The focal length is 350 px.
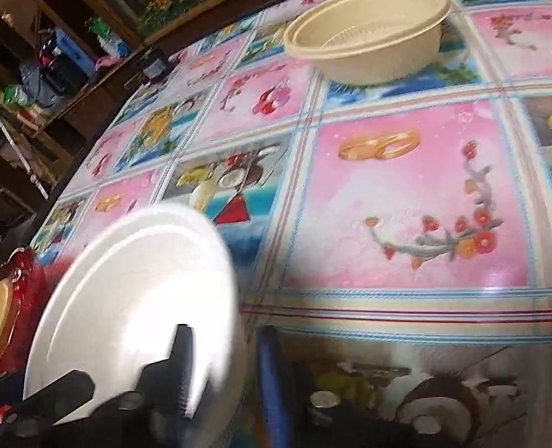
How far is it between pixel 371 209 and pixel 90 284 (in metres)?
0.17

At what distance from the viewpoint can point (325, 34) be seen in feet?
0.93

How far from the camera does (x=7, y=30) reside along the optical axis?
4.995 ft

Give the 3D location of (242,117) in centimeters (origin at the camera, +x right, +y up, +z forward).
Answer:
(-2.9, 10.1, 31.6)

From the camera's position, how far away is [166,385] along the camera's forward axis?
0.277ft

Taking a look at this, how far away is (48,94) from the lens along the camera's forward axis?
1500 millimetres

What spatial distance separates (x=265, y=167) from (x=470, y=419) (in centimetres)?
20.4

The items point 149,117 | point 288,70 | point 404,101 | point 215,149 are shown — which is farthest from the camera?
point 149,117

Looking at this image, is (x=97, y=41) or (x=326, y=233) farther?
(x=97, y=41)

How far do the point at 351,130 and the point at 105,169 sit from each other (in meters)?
0.35

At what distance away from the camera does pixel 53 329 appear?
0.569ft

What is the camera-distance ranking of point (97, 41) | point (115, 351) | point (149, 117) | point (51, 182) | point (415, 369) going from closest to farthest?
point (415, 369) → point (115, 351) → point (149, 117) → point (97, 41) → point (51, 182)

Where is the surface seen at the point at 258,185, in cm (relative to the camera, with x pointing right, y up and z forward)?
(-1.2, 2.7, 24.0)

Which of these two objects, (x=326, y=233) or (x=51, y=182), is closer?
(x=326, y=233)

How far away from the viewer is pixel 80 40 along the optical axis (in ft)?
4.36

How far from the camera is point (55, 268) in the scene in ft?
1.09

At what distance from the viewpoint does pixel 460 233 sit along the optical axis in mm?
148

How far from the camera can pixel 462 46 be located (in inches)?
9.03

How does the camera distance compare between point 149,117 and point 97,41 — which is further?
point 97,41

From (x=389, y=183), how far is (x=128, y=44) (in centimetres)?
158.8

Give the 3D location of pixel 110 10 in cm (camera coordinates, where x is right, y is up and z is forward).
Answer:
(-69.2, 98.5, 120.8)

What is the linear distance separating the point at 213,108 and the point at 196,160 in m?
0.09

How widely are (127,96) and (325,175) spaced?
0.61 m
